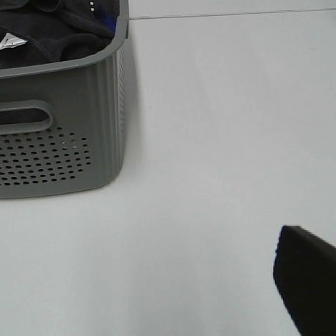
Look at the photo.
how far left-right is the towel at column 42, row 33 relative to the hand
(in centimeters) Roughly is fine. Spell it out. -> eleven centimetres left
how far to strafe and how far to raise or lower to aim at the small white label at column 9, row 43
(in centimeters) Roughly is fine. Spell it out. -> fourteen centimetres left; five centimetres up
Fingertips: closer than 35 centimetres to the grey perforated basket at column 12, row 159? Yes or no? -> yes
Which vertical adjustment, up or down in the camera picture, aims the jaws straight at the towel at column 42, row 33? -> up
